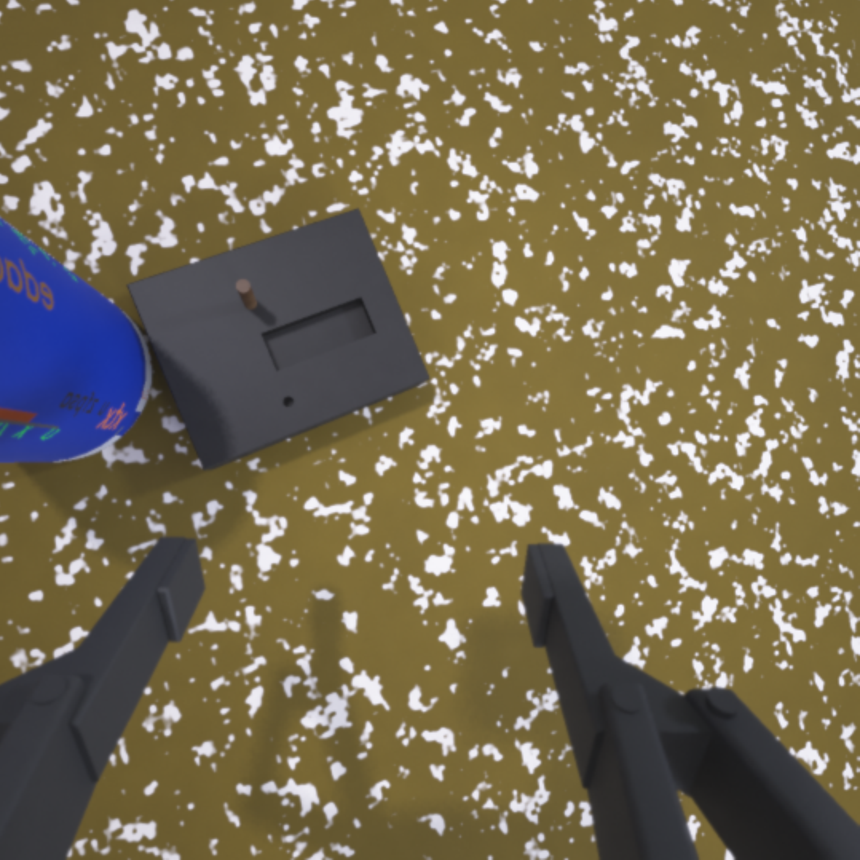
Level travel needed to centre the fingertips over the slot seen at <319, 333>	0.073m
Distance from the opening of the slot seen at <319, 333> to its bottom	0.006m
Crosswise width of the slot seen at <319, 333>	0.015m
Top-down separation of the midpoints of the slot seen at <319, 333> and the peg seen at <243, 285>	0.028m
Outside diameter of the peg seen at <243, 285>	0.005m
